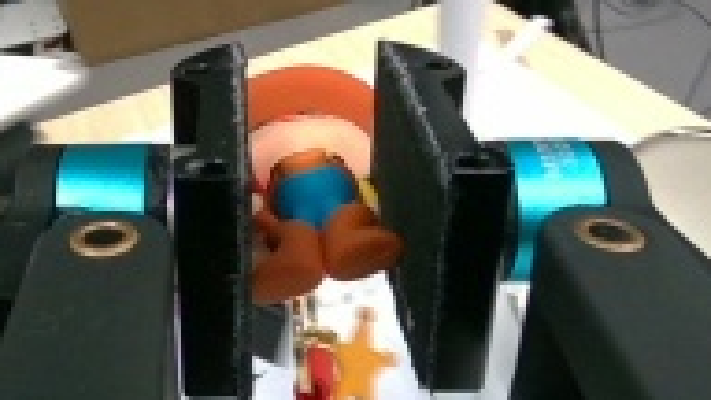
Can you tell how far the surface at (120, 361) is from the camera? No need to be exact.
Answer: 6 centimeters
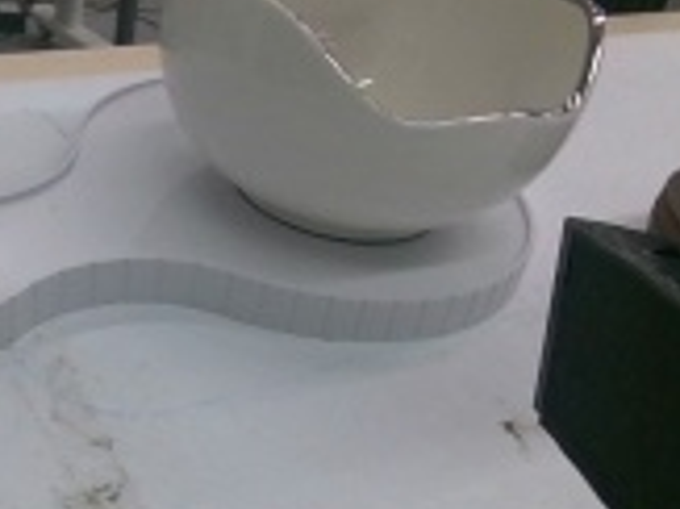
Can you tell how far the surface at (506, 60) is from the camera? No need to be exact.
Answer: 33 centimeters
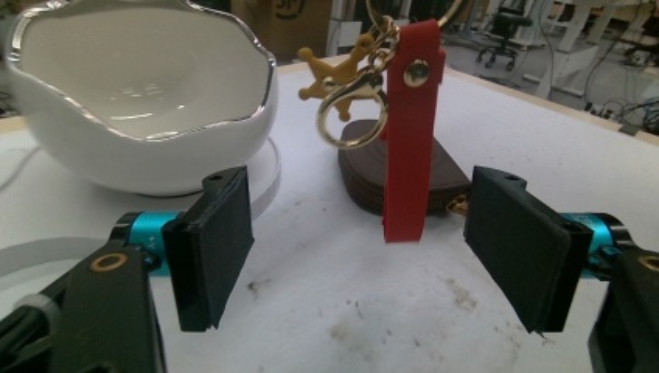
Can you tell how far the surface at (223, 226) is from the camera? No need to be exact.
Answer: 8 centimeters
